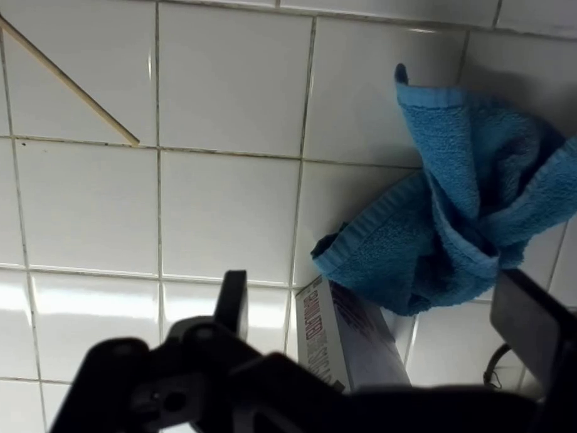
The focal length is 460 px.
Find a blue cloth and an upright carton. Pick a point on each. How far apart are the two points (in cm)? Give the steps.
Blue cloth: pixel (460, 201), depth ≈ 30.4 cm
Upright carton: pixel (322, 332), depth ≈ 29.8 cm
Gap across the image ≈ 12.5 cm
Depth gap = 30.4 − 29.8 = 0.6 cm
Straight-line distance = √(gap across the image² + depth gap²) = √(12.5² + 0.6²) = 12.5 cm
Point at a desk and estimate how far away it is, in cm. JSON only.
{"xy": [226, 213], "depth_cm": 37.4}
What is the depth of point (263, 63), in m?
0.337
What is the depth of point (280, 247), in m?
0.384
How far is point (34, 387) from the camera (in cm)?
43.0
